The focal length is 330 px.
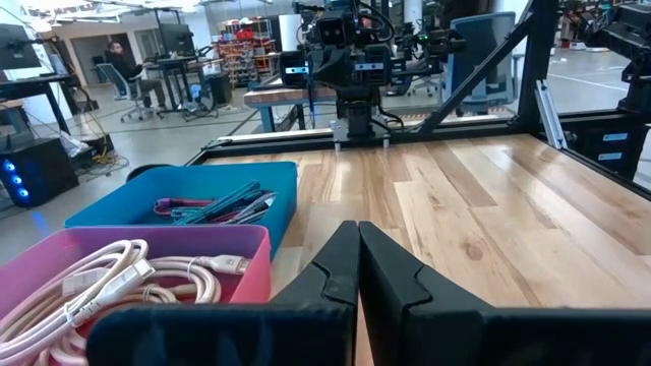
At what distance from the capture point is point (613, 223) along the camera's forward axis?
15.48 inches

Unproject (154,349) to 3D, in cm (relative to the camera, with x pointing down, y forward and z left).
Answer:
(1.8, 3.5, 1.9)

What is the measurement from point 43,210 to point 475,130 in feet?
10.903

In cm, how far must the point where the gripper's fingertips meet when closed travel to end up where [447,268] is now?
27.5

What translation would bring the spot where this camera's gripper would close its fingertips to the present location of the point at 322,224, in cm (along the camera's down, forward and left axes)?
(3.5, 35.2, 1.7)

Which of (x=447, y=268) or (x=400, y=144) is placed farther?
(x=400, y=144)

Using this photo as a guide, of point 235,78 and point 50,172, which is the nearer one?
point 50,172

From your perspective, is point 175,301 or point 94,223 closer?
point 175,301

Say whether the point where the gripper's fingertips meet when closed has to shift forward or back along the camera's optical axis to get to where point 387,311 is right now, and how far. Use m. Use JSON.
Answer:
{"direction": "back", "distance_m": 0.039}

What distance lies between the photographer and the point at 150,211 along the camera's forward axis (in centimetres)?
52.8

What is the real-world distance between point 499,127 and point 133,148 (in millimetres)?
3839

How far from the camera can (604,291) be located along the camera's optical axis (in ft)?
0.975

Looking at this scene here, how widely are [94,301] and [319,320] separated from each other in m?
0.303

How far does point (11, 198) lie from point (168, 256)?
3.656 meters

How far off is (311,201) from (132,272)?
11.58 inches

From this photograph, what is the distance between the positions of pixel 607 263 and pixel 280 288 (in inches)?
13.24

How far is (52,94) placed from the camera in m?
3.317

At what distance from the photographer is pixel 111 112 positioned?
4.562 metres

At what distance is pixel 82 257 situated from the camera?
37.8 cm

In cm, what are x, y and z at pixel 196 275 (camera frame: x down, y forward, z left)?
(8.8, 32.3, 12.9)

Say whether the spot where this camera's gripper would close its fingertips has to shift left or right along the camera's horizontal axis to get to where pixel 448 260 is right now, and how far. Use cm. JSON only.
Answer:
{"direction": "right", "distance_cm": 12.2}

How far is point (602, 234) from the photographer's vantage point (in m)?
0.374

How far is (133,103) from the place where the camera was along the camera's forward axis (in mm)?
4816

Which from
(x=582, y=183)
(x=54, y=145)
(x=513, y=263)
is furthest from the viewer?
(x=54, y=145)

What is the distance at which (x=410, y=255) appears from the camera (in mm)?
81

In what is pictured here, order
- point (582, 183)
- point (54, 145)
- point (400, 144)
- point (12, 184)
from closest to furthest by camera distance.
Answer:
point (582, 183) → point (400, 144) → point (12, 184) → point (54, 145)

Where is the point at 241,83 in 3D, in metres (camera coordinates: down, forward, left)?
(-1.525, 4.911, 1.288)
